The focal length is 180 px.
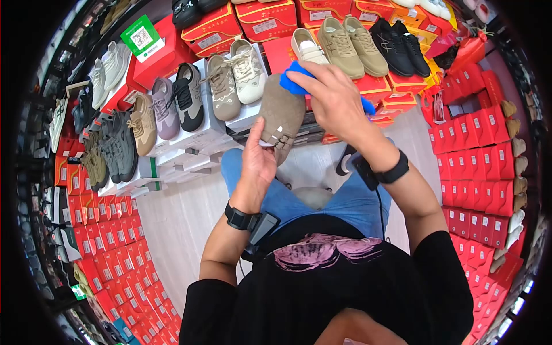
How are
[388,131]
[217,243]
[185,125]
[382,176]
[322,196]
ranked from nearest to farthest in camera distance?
[382,176], [217,243], [185,125], [322,196], [388,131]

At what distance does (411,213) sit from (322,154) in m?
0.748

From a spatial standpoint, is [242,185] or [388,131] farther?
[388,131]

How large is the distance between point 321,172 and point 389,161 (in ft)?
2.448

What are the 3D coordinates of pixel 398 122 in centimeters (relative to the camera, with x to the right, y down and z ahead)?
(77.6, -37.1, 97.1)

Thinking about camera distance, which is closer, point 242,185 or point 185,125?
point 242,185

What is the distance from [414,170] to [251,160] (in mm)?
288

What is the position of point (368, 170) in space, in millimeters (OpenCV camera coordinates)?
(147, -10, 282)

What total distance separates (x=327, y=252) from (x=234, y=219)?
0.573 feet

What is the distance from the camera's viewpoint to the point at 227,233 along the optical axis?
312 mm

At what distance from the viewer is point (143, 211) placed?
1069 mm

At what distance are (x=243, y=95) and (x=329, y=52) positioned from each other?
0.294m

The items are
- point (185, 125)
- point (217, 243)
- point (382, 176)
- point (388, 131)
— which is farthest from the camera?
point (388, 131)

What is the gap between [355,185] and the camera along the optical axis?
0.492m

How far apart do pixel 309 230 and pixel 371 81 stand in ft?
1.693

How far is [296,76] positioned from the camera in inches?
8.88

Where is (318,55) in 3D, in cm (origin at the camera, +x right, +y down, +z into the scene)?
(9.6, -33.6, 39.9)

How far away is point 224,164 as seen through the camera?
22.98 inches

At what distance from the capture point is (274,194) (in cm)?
48.0

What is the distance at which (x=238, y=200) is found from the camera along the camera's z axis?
12.30 inches

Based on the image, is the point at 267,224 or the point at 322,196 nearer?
the point at 267,224

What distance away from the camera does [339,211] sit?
1.396ft

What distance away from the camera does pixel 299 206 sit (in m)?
0.482
